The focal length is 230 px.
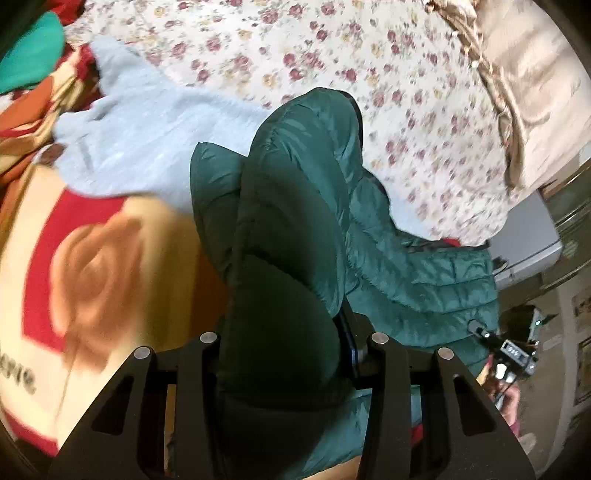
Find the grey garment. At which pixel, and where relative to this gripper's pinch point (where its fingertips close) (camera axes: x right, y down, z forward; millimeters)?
(147, 136), offset (-173, -161, 80)

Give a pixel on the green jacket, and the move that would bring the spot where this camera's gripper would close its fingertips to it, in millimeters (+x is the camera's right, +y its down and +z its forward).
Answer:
(288, 229), offset (-2, -40, -31)

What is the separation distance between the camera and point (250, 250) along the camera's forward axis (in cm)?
9.7

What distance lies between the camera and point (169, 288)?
16.1cm

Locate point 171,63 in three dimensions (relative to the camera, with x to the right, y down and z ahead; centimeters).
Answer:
(-19.1, -28.1, 23.7)

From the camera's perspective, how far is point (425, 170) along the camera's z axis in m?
0.467

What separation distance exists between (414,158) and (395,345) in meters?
0.494

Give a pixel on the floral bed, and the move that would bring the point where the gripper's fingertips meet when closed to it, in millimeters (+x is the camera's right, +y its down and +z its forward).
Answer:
[369,55], offset (139, -372, 161)

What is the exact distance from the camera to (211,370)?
6.6cm

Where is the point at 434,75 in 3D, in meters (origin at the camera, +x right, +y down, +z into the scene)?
(0.301, -0.354, 0.313)

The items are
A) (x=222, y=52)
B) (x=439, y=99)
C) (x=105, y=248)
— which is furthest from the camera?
(x=439, y=99)

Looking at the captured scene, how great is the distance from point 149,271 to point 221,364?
5.12 inches

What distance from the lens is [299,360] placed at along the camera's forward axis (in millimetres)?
69

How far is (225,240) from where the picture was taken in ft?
0.392

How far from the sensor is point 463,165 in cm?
48.2

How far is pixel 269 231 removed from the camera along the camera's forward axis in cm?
9.8

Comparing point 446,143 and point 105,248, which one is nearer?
point 105,248

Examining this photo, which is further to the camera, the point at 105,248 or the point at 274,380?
the point at 105,248

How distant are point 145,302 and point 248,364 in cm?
12.7

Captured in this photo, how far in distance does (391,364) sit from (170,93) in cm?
34.0
